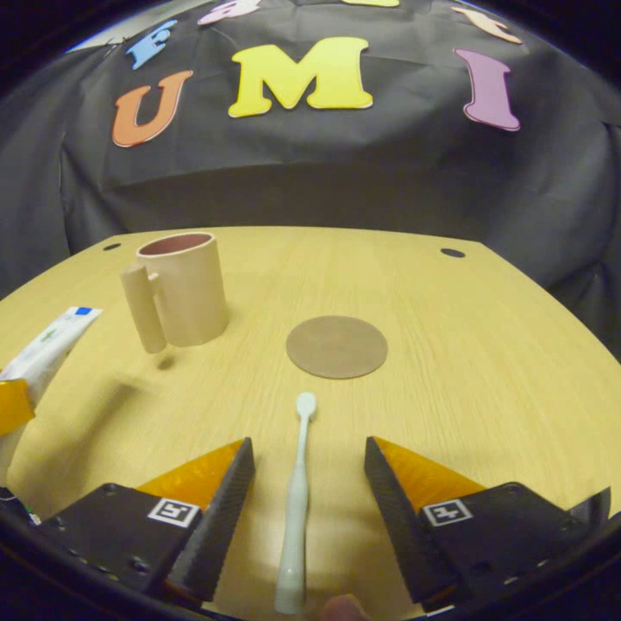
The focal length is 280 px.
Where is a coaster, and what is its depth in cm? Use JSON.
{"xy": [336, 346], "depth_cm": 24.5}
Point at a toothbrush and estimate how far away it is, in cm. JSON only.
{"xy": [295, 504], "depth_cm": 11.1}
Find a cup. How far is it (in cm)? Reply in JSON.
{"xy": [181, 289], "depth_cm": 20.3}
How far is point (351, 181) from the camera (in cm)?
57.1
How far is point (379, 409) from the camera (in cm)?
18.2
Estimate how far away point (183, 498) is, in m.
0.076
